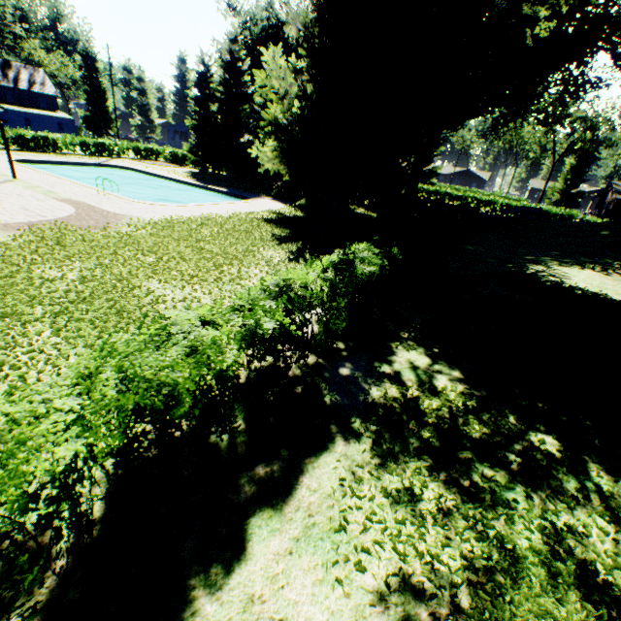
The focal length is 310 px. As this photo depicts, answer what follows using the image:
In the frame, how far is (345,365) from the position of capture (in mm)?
6676

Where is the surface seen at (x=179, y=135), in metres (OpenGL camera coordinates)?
(-32.78, 44.00, -78.00)

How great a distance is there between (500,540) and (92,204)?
66.6 feet

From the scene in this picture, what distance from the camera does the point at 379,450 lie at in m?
4.69

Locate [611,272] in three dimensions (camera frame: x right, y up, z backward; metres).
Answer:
(14.45, 1.84, -14.89)

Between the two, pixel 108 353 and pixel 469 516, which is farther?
pixel 469 516

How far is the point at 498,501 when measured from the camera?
12.5ft

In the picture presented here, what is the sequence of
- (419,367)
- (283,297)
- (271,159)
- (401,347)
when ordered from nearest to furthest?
(283,297), (419,367), (401,347), (271,159)

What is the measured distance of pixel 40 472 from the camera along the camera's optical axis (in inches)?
126

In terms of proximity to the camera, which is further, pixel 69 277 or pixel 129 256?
pixel 129 256

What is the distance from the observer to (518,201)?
68625 millimetres

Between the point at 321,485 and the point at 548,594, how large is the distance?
8.00ft

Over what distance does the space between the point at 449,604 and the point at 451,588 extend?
0.15 meters

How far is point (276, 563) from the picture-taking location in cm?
321

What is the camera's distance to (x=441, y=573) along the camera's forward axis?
10.5ft

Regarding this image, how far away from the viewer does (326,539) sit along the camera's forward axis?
3471 mm

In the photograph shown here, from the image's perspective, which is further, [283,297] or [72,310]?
[72,310]

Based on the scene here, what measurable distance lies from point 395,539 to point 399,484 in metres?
0.82

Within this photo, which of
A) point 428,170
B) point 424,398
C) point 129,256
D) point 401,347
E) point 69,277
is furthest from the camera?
point 428,170

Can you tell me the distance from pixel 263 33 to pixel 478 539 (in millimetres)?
57849

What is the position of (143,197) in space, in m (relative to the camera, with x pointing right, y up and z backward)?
(-17.74, 11.98, -32.91)

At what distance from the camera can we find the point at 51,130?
189ft

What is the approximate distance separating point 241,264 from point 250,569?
375 inches
